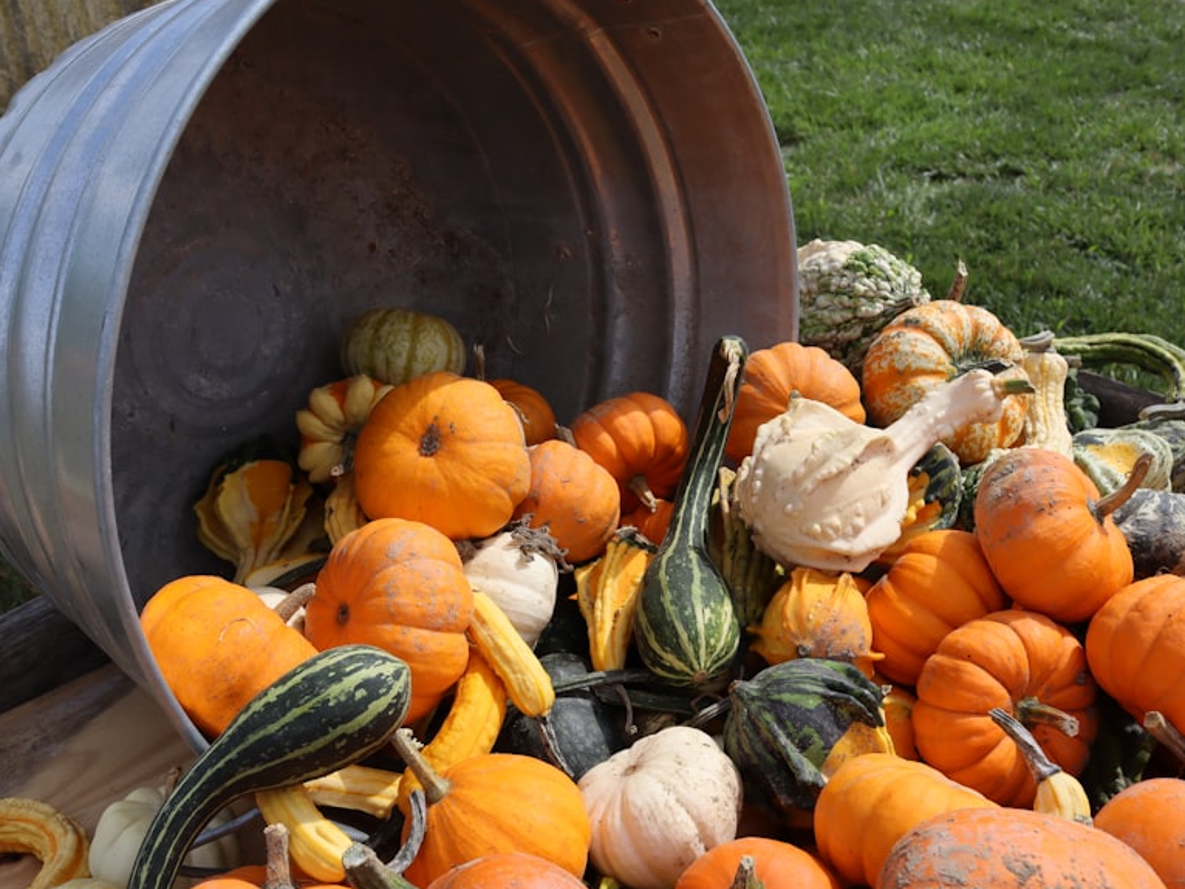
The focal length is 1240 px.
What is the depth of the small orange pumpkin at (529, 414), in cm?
92.9
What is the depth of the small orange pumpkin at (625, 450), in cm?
90.6
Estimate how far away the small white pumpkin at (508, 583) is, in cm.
77.3
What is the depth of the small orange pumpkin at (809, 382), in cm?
90.8
